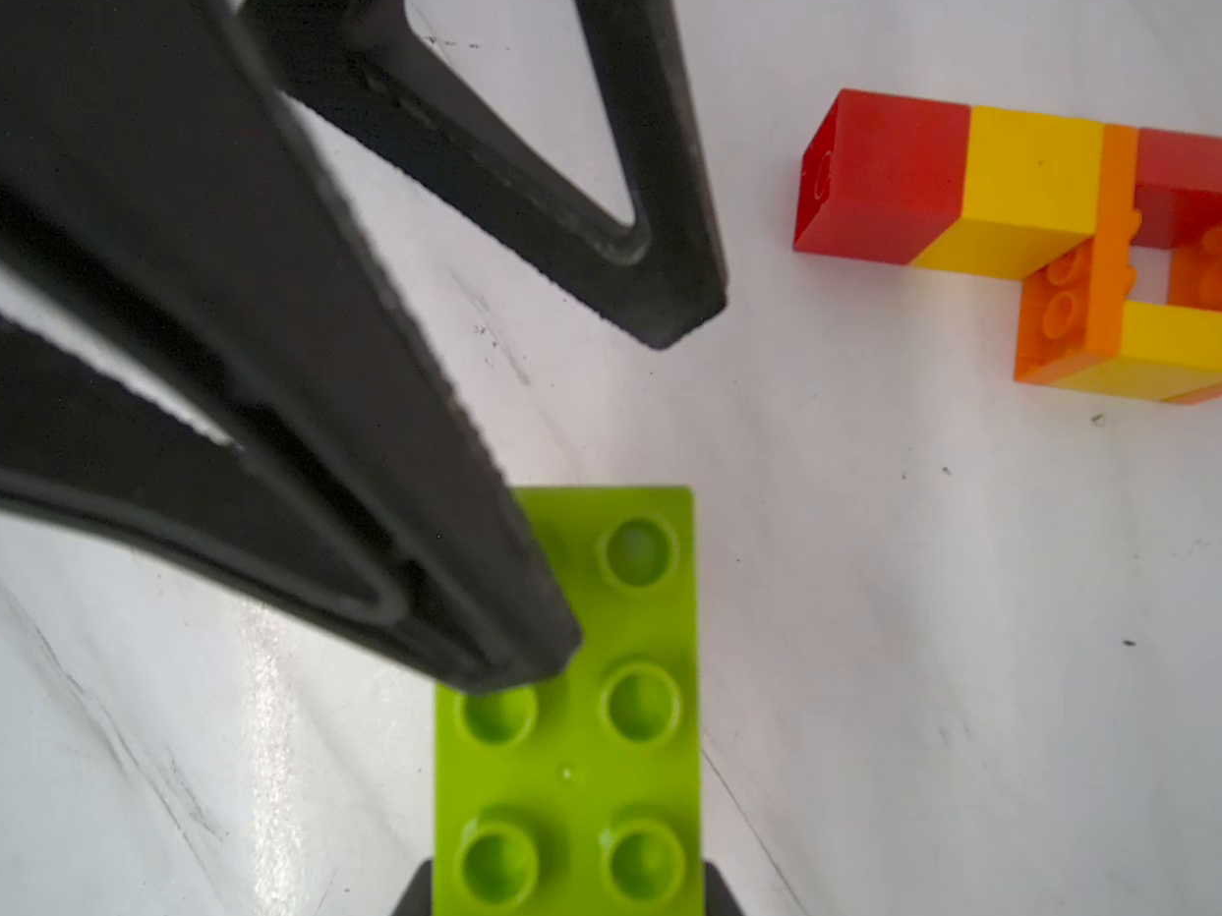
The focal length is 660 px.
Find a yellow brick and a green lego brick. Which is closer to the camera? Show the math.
Yellow brick: pixel (1034, 157), depth ≈ 19.1 cm
Green lego brick: pixel (569, 845), depth ≈ 7.4 cm
Comparison: 7.4 < 19.1
Closer to the camera: green lego brick
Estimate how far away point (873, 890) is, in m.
0.211
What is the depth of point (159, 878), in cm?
21.7
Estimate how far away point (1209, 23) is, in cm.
22.5
